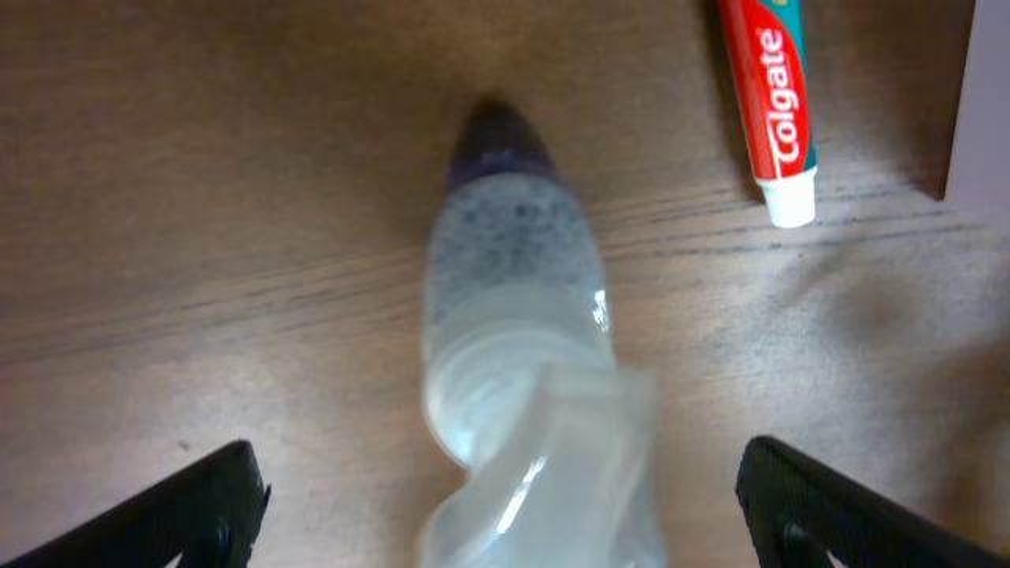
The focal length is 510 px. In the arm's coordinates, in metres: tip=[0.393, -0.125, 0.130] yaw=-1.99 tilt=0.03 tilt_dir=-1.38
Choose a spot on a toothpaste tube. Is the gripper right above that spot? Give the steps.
Toothpaste tube: at (763, 26)
Where the gripper would land: (497, 226)
Error right in the image ~ 0.090 m
Error up in the image ~ 0.078 m
Image right, in the arm's axes = (cos(yaw), sin(yaw)) = (cos(-1.99), sin(-1.99)) = (-0.407, -0.913)
Image up, in the arm's axes = (-sin(yaw), cos(yaw)) = (0.913, -0.407)
Move = error right * image right + error up * image up = 0.090 * (-0.407, -0.913) + 0.078 * (0.913, -0.407) = (0.035, -0.114) m
New position = tip + move = (0.393, -0.125) + (0.035, -0.114) = (0.428, -0.239) m
Length of the move = sqrt(0.035**2 + (-0.114)**2) = 0.119 m
Lined up (within 0.02 m)? 0.119 >= 0.02, so no
